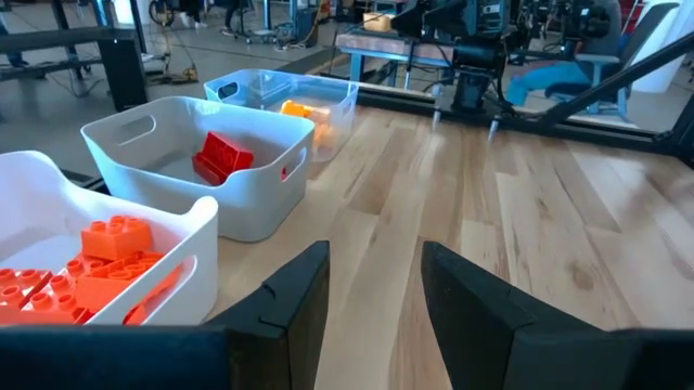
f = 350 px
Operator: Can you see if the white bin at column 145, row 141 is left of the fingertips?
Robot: yes
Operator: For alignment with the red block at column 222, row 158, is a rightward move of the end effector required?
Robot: no
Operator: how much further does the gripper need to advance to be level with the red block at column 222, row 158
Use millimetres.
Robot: About 274 millimetres, forward only.
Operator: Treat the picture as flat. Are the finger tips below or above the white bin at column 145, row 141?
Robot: In the picture, the finger tips are below the white bin at column 145, row 141.
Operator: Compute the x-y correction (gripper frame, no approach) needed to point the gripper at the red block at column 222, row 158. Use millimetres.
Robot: It's 148 millimetres left and 34 millimetres down.
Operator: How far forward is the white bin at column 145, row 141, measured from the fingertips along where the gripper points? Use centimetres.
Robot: 29.2 centimetres ahead.
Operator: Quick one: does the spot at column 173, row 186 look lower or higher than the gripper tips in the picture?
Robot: In the picture, the spot at column 173, row 186 appears higher than the gripper tips.
